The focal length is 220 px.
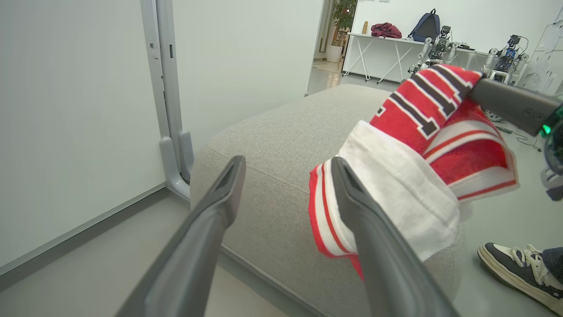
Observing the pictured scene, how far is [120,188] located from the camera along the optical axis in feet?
1.933

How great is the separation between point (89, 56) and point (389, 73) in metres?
4.060

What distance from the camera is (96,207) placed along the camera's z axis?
548 millimetres

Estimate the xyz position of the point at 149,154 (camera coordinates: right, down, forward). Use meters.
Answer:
(-0.397, 0.010, 0.634)

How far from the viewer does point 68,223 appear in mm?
498

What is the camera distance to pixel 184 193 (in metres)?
0.682

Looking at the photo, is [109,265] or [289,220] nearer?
[289,220]

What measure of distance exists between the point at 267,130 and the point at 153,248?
0.455 m

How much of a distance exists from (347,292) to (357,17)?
167.71 inches

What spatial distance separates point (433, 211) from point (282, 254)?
0.988 feet

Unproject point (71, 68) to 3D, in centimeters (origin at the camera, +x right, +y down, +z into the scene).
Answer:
(-43.3, -16.9, 41.6)

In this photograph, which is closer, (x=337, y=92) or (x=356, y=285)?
(x=356, y=285)

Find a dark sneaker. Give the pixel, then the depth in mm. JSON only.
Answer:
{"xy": [514, 268], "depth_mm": 609}

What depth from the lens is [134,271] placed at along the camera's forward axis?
51.9cm

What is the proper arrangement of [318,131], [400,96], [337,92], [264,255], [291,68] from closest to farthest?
[400,96], [264,255], [318,131], [337,92], [291,68]

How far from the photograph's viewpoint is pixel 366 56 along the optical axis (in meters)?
3.764

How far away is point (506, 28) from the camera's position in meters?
2.624

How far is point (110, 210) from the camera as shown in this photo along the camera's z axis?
58.4cm
